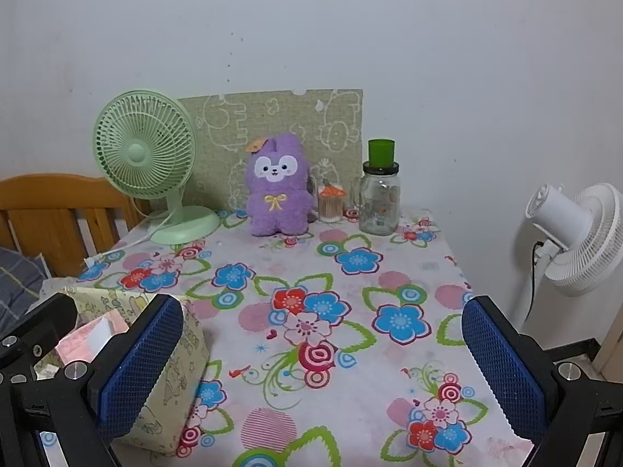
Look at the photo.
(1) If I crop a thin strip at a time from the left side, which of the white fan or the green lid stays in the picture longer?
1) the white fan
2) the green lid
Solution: 1
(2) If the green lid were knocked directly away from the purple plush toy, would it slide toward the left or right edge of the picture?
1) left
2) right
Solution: 2
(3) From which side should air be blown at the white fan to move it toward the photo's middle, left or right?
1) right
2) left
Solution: 1
